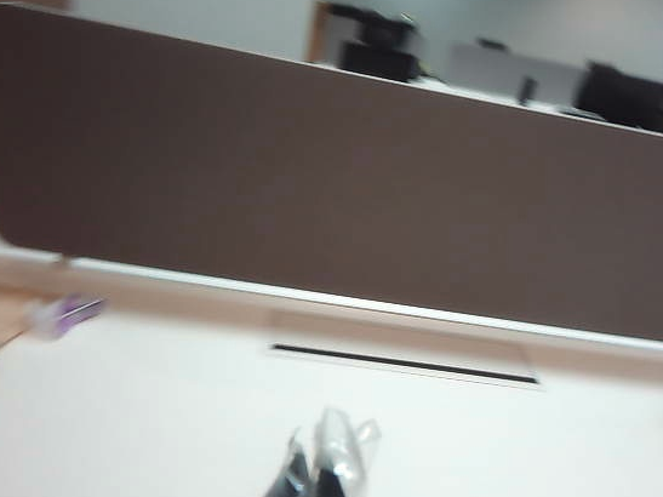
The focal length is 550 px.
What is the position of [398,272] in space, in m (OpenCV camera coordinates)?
(0.099, 0.035, 0.811)

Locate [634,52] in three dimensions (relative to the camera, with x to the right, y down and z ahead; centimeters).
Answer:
(223.2, -144.4, 397.3)

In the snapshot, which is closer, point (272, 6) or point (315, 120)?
point (315, 120)

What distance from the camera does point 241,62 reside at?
2.221 ft

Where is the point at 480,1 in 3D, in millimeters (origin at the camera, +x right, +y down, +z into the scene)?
(1128, -1866, 4145)

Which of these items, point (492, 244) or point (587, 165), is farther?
point (492, 244)

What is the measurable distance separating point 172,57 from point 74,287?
34.6cm

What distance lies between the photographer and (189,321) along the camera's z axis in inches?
29.67

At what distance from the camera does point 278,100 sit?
2.283 ft

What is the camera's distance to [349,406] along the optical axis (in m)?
0.644

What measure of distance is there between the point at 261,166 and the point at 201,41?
164 millimetres

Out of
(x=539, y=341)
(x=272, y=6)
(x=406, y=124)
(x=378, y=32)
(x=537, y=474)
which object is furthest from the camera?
(x=378, y=32)

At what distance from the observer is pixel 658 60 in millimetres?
3954

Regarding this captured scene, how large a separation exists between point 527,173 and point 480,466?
38.2 centimetres

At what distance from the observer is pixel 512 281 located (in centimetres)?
81.6

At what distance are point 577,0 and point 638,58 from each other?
2.046 ft

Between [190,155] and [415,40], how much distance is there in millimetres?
2828

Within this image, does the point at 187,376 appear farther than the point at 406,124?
No

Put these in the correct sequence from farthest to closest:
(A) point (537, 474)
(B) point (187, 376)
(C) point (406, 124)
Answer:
(C) point (406, 124) → (B) point (187, 376) → (A) point (537, 474)

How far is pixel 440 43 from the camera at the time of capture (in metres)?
4.293

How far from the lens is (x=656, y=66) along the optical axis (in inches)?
156.41

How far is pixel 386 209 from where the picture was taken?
762 millimetres

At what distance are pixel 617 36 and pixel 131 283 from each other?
4.259 metres
